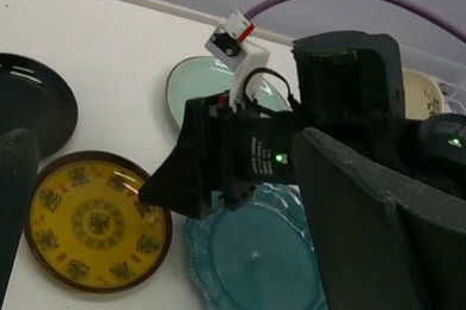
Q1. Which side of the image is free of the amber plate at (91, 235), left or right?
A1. right

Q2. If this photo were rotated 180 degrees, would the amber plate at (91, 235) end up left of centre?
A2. no

